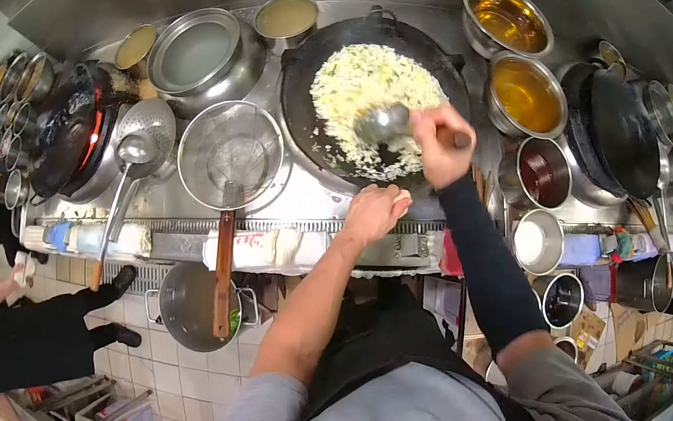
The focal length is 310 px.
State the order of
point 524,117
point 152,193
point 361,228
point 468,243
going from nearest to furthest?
point 468,243, point 361,228, point 524,117, point 152,193

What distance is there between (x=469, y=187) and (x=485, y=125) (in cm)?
57.2

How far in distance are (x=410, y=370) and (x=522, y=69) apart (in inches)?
32.14

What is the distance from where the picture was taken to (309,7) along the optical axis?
2.522 ft

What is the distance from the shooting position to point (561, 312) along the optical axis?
25.87 inches

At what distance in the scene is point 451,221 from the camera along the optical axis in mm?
427

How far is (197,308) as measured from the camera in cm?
98.8

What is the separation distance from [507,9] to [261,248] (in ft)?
3.399

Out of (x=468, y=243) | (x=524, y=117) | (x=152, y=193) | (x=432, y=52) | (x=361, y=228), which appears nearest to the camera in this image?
(x=468, y=243)

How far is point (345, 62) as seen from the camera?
0.738m

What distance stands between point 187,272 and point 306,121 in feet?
2.382

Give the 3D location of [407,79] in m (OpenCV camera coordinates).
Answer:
(0.184, -0.347, 0.745)

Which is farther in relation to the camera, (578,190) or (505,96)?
(578,190)

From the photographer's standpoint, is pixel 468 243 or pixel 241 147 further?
pixel 241 147

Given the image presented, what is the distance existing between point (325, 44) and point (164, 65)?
0.517 metres

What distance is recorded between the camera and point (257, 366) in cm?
35.6

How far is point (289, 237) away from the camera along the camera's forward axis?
2.303 ft

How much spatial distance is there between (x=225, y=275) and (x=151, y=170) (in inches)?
17.55

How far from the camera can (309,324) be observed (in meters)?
0.403

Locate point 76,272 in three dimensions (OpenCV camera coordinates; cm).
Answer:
(-180.1, 39.6, 151.7)

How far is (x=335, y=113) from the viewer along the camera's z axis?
75.3cm

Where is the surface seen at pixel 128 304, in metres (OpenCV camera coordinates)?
(-1.269, 0.553, 1.482)
